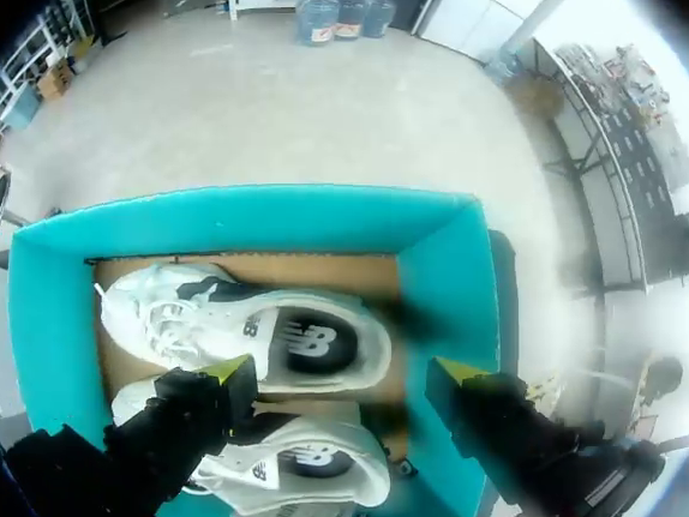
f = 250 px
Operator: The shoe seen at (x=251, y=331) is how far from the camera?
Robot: 157 mm.
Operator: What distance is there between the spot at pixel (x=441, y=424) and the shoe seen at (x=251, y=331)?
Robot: 188 mm.
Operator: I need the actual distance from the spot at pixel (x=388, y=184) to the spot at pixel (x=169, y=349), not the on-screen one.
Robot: 1189 mm.
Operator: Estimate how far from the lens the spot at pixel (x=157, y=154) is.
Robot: 980 mm.
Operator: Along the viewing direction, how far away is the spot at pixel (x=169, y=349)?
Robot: 150 mm.
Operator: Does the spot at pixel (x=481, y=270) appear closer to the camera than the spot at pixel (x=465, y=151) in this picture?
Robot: Yes.
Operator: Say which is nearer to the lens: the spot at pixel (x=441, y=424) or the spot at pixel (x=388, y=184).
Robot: The spot at pixel (x=441, y=424).
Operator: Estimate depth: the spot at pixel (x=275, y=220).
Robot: 159 mm.
